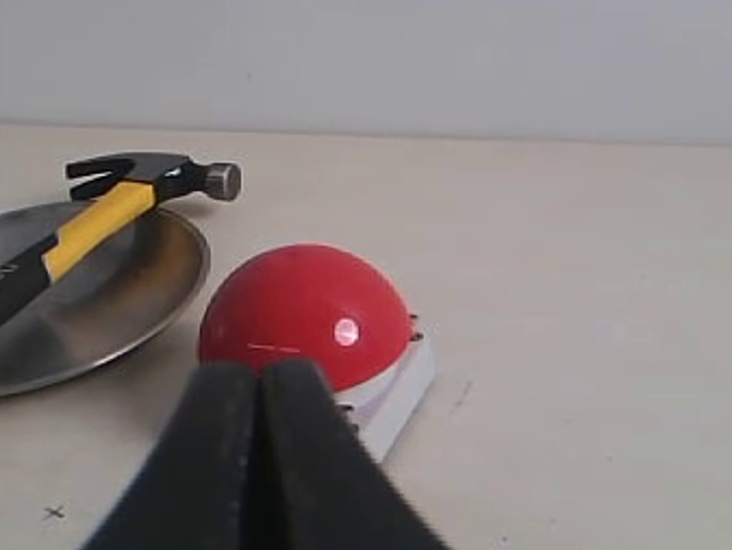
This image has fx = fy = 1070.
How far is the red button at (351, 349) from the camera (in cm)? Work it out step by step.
True size ≈ 10.3 cm
Endpoints: (227, 278), (427, 392)
Size in pixels = √((427 - 227)² + (392 - 278)²) = 230 px
Depth = focal length × true size / size in pixels = 1070 × 10.3 / 230 = 47.9 cm
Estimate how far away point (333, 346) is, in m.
0.433
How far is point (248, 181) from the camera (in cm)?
72.7
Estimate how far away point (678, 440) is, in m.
0.436
